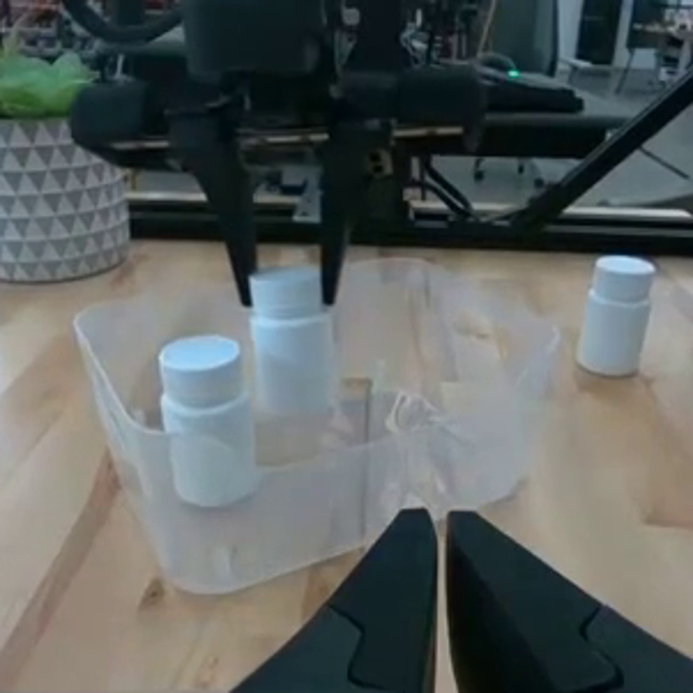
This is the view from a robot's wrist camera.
(1) Which direction of camera yaw, left or right, would bring the white cap at <199, 360> closer to the middle of the image?
Solution: Left
(2) Moving the white cap at <199, 360> away from the photo's centre by pulling: which side is the puller on, left or right?
Solution: Left
